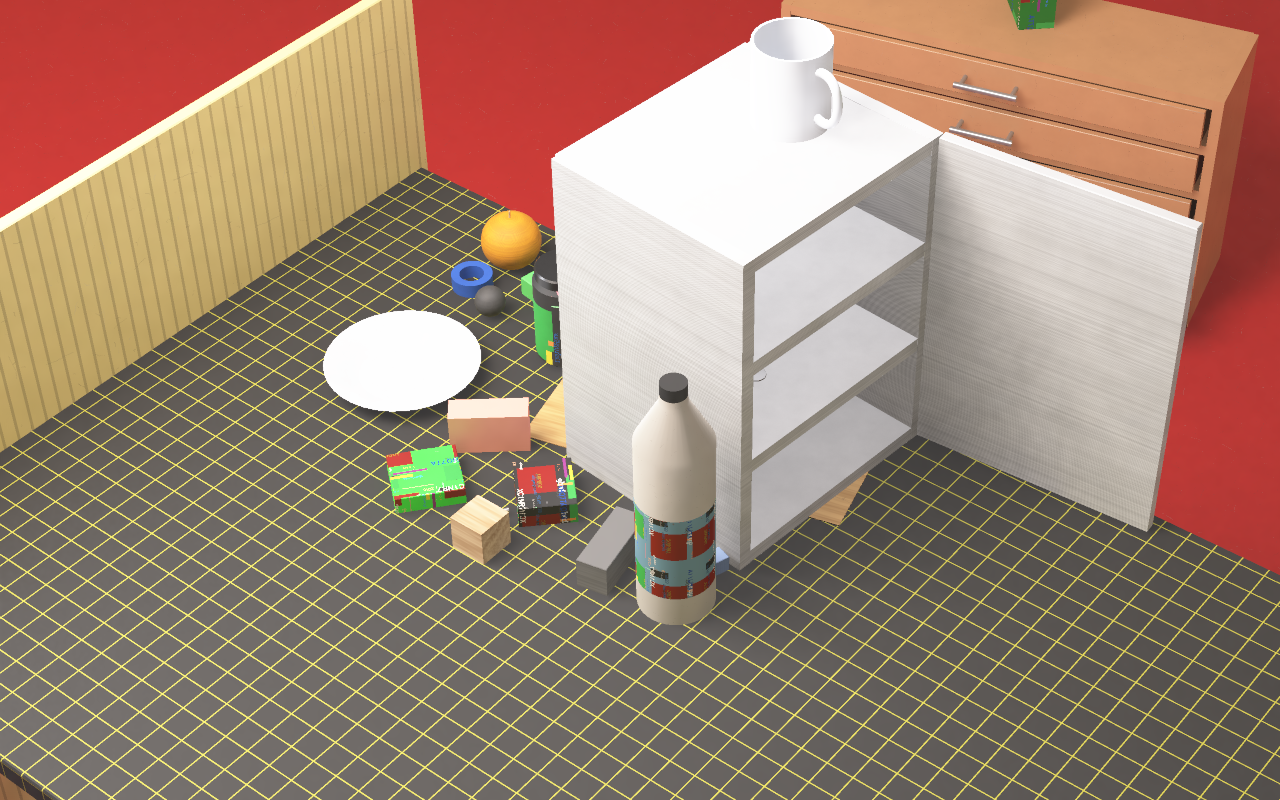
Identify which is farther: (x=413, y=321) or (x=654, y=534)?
(x=413, y=321)

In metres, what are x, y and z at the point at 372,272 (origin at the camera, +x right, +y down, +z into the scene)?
(-0.348, -0.166, 3.079)

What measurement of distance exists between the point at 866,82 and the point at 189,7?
1.615 m

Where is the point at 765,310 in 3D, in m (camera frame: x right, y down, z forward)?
(0.134, -0.096, 2.536)

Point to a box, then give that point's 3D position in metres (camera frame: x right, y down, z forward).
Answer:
(545, 492), at (-0.108, 0.106, 2.711)

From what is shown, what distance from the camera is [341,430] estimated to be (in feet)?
9.330

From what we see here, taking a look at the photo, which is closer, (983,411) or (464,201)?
(983,411)

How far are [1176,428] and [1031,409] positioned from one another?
4.098 ft

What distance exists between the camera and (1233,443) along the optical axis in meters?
3.823

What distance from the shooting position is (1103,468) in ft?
8.746

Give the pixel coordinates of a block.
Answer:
[608,553]

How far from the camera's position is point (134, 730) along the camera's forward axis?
248.8 centimetres

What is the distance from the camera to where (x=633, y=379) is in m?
2.615

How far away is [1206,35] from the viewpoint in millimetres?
3901

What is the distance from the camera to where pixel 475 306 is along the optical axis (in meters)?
2.994

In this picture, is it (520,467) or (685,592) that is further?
(520,467)

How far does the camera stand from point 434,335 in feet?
9.712

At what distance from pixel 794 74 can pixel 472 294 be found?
699 mm

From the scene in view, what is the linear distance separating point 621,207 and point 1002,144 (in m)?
1.595
